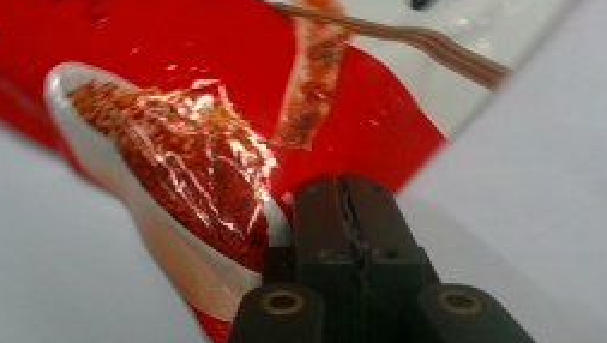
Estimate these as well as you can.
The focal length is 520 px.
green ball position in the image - Not in this picture
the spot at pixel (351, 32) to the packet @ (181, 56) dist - 1.7 inches
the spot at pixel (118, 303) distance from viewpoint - 4.5 inches
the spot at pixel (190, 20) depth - 4.7 inches
